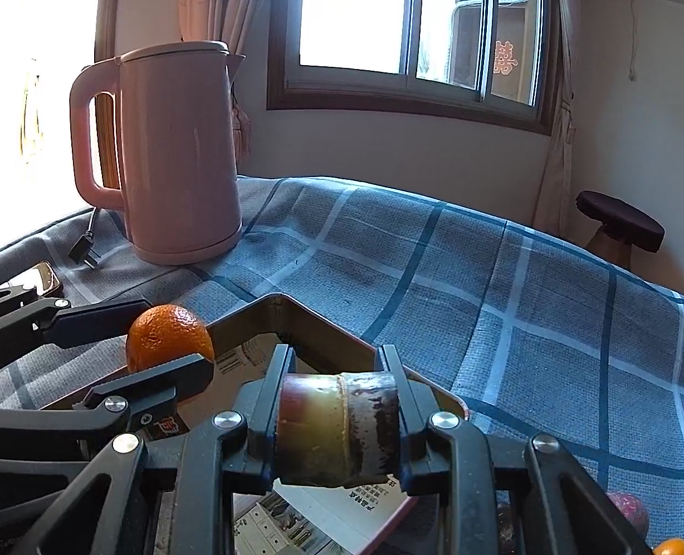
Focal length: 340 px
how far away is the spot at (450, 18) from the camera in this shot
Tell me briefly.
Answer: It's 1.21 m away.
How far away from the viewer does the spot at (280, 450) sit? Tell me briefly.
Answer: Roughly 0.08 m from the viewpoint.
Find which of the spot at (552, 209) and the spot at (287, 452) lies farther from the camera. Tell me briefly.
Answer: the spot at (552, 209)
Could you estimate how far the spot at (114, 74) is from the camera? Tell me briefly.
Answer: About 0.24 m.
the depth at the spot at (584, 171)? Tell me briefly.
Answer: 1.86 m, roughly.
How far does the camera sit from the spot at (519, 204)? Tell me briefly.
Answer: I'd estimate 1.97 m.
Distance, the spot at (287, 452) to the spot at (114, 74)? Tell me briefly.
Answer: Somewhere around 0.36 m.
